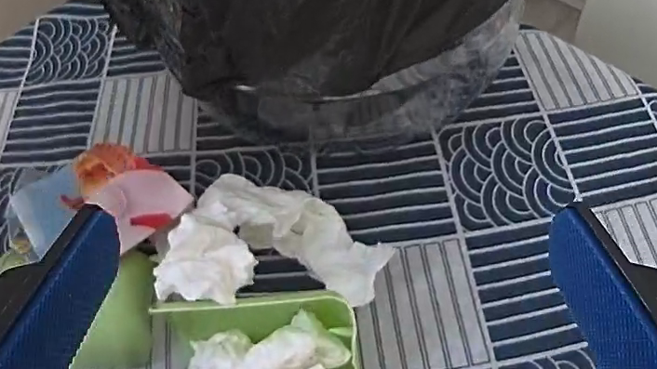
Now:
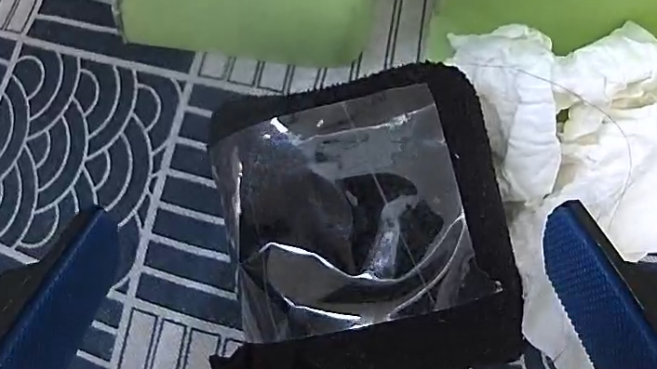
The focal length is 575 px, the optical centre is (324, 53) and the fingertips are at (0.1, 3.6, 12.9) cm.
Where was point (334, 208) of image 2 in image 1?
out of view
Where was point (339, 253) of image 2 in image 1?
out of view
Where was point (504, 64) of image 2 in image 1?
[209, 363]
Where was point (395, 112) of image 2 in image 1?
out of view
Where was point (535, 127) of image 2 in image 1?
out of view
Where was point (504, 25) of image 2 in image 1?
[215, 334]
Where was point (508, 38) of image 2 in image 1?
[216, 343]
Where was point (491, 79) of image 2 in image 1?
out of view
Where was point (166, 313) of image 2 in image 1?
out of view
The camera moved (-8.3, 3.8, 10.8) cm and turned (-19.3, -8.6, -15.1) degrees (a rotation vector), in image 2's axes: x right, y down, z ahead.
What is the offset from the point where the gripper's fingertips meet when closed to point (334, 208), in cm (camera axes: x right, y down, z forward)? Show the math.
Same point in image 1: out of view, so can't triangulate
Depth by eye ≈ 11.3 cm
Right of the camera = (x - centre x) × depth / focal length = (334 - 324) × 11.3 / 575 = 0.2 cm
Down from the camera = (y - centre y) × depth / focal length = (208 - 53) × 11.3 / 575 = 3.0 cm
Offset = (right, down, depth) - fingertips = (0.2, 3.0, 11.3) - (0.1, 3.6, 12.9) = (0.1, -0.6, -1.6) cm
Would the fingertips close on that exact spot? yes
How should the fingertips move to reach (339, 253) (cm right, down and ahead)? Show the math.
Same point in image 1: out of view, so can't triangulate
Depth by eye ≈ 10.9 cm
Right of the camera ≈ 0.3 cm
Down from the camera ≈ 4.0 cm
Offset = (right, down, depth) - fingertips = (0.3, 4.0, 10.9) - (0.1, 3.6, 12.9) = (0.2, 0.4, -2.0) cm
Would the fingertips close on that exact spot? yes
